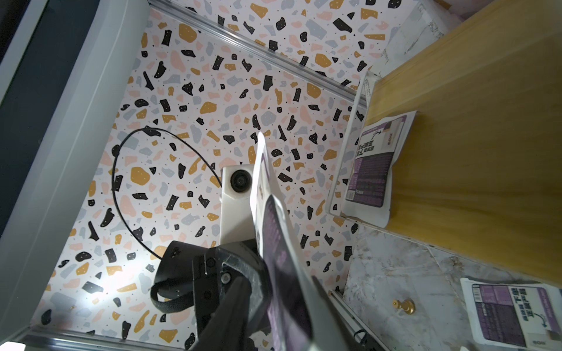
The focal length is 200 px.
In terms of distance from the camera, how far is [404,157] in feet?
0.649

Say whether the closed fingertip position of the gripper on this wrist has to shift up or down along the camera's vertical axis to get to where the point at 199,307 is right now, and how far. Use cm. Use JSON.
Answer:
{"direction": "down", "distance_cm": 4.7}

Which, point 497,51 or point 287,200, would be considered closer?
point 497,51

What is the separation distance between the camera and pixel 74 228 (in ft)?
2.051

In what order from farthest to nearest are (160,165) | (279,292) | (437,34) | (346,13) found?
(160,165) > (346,13) > (437,34) > (279,292)

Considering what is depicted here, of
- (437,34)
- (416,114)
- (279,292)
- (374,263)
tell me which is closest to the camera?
(279,292)

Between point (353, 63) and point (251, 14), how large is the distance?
365 mm

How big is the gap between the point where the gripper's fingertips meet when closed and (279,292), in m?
0.004

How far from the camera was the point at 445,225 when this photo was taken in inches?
5.72

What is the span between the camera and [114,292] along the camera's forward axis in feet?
2.071

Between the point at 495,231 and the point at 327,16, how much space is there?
2.021 ft

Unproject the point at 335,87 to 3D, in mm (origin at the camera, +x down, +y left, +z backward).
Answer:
(-324, -233, -791)

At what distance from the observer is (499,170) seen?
0.125 metres

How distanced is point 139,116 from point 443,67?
2.646 ft

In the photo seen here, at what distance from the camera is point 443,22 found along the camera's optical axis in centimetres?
35.7

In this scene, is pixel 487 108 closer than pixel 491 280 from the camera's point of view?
Yes

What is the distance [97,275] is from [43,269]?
0.125m

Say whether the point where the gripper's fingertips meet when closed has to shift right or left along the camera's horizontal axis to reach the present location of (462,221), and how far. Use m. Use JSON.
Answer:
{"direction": "right", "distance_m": 0.128}

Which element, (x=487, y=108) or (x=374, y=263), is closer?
(x=487, y=108)

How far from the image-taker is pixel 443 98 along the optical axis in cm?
17.9

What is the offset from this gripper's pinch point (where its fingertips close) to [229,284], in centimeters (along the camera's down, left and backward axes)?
(3.1, 3.9, -6.2)

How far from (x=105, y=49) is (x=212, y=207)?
52.6cm

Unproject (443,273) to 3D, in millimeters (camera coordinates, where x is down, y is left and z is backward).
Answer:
(204, -367, -433)

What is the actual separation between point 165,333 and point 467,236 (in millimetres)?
848

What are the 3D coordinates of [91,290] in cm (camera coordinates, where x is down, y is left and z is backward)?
(34.2, 58.3, -61.8)

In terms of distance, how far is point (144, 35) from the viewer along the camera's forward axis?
2.229 feet

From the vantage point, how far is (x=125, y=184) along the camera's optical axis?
26.12 inches
